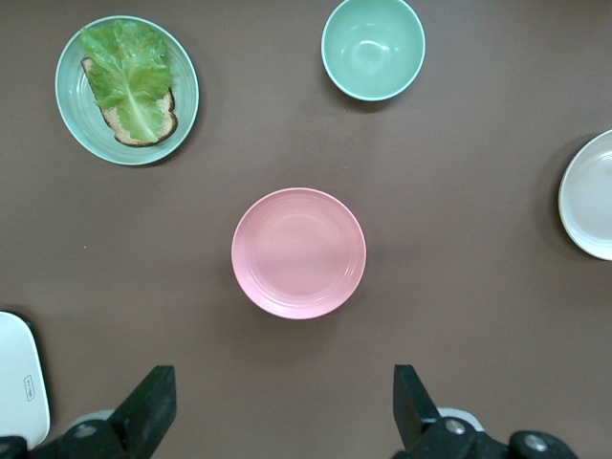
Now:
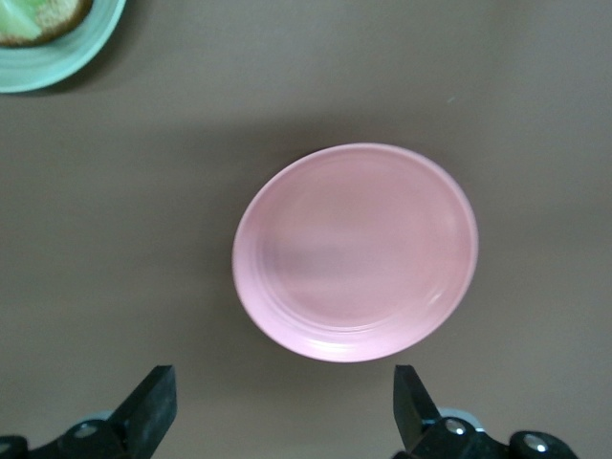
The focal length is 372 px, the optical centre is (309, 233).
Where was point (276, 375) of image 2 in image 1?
[257, 335]
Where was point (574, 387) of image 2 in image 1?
[457, 354]
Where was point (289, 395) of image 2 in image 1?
[264, 351]
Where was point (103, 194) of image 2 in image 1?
[168, 216]
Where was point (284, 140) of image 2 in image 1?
[261, 188]
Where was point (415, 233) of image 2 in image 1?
[335, 240]
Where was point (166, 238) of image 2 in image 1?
[197, 241]
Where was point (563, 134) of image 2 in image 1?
[410, 185]
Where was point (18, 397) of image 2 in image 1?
[99, 344]
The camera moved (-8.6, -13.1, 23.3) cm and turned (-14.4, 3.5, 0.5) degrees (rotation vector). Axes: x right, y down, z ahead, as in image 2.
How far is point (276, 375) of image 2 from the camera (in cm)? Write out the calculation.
In image 1: (257, 335)
Lens distortion: small
Without the rotation = (257, 335) rotated by (14.4, -3.5, -0.5) degrees = (236, 240)
Disparity in y = 240 − 375 = -135 px
Pixels from centre = 240 − 233 = 7 px
Depth = (focal length × move down − pixels from centre × move ahead) / disparity = (372 × (-13.1) − 7 × 23.3) / (-135) = (-4873.2 − 163.1) / (-135) = -5036.3 / (-135) = 37.3 cm
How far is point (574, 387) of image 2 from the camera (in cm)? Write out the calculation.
In image 1: (457, 354)
Lens distortion: small
Without the rotation = (457, 354) rotated by (14.4, -3.5, -0.5) degrees = (426, 254)
Disparity in x = 426 − 574 = -148 px
Pixels from centre = 426 − 309 = 117 px
Depth = (focal length × move right − pixels from centre × move ahead) / disparity = (372 × (-8.6) − 117 × 23.3) / (-148) = (-3199.2 − 2726.1) / (-148) = -5925.3 / (-148) = 40.0 cm
